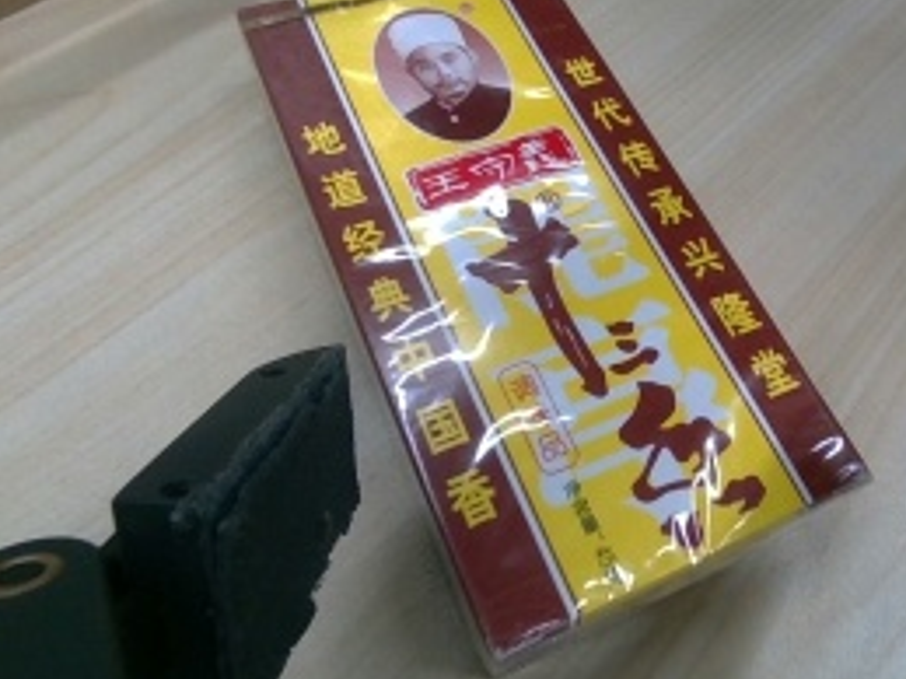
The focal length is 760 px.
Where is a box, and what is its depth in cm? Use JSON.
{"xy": [617, 425], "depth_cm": 10.5}
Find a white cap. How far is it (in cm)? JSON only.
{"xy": [425, 29], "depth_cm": 13.8}
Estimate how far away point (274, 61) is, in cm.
13.0
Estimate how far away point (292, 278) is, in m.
0.138
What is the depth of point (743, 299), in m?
0.117
